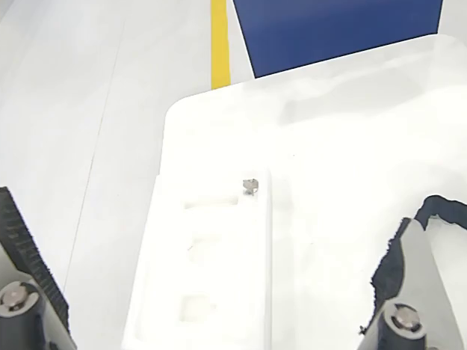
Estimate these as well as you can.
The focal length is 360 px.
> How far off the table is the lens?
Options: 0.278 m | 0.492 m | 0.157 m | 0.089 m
0.492 m
